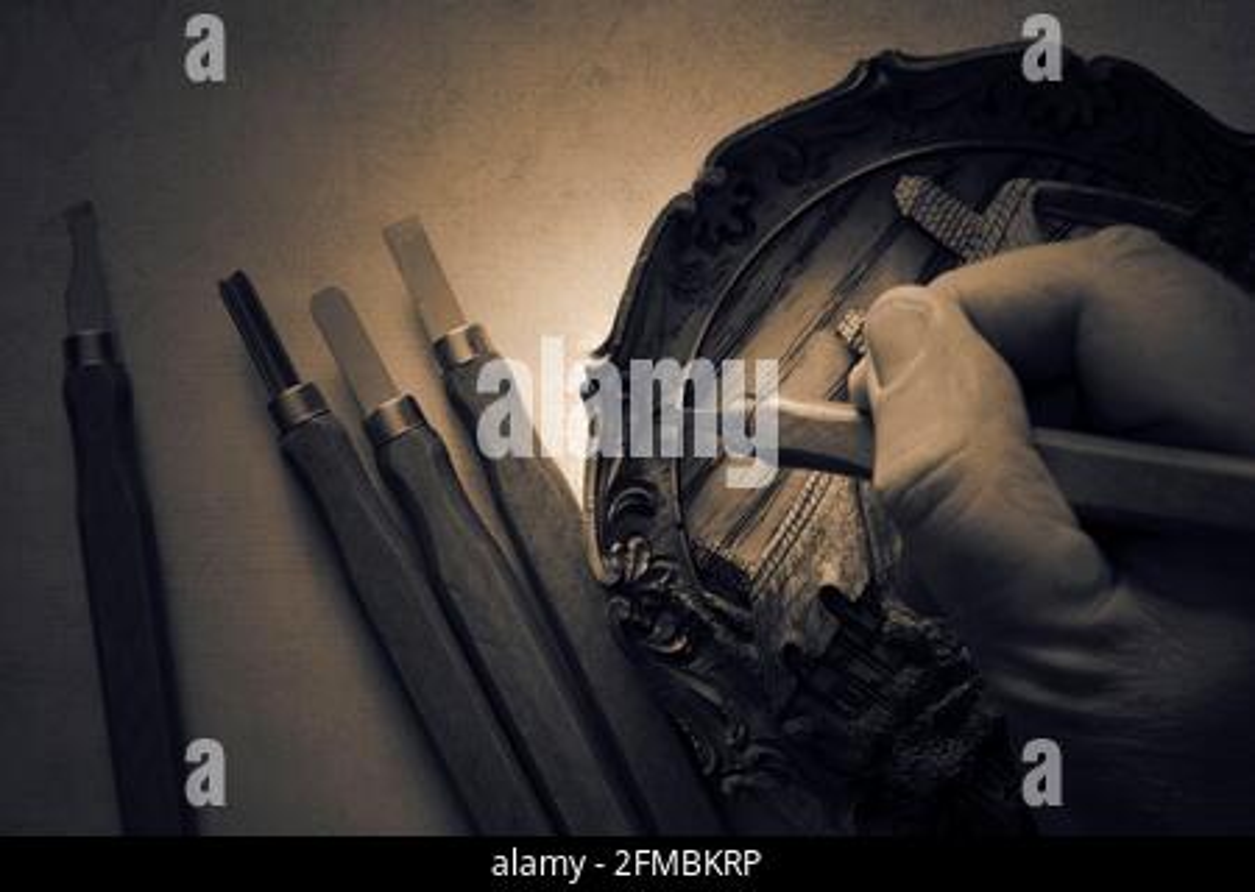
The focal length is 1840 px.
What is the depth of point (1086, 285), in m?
0.414
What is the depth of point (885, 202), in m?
0.487
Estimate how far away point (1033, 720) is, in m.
0.403
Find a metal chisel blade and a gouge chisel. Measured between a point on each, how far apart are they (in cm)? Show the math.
Metal chisel blade: pixel (85, 274), depth ≈ 52.1 cm
Gouge chisel: pixel (121, 556), depth ≈ 50.2 cm
Offset across the image ≈ 8.0 cm
Depth offset = 52.1 - 50.2 = 1.9 cm
Total distance = √(offset across the image² + depth offset²) = √(8.0² + 1.9²) = 8.2 cm
